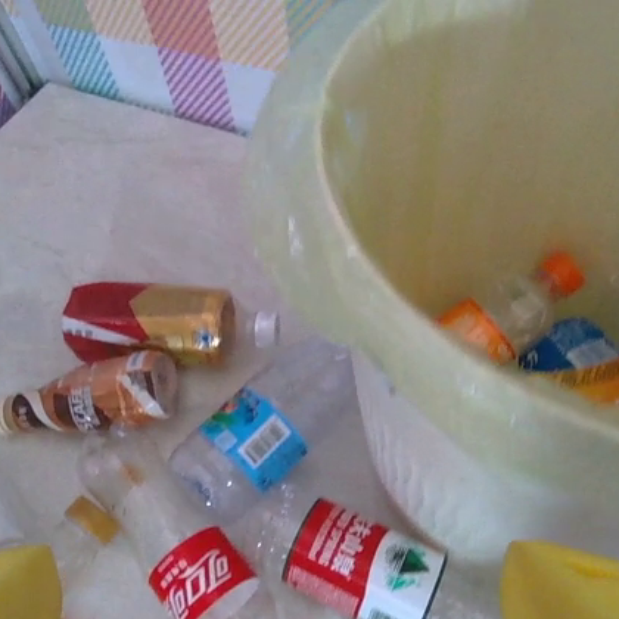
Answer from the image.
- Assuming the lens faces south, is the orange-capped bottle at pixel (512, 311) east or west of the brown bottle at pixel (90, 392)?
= west
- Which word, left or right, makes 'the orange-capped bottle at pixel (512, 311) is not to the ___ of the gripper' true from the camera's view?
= left
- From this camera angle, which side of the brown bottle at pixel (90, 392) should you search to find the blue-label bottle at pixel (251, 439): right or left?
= right
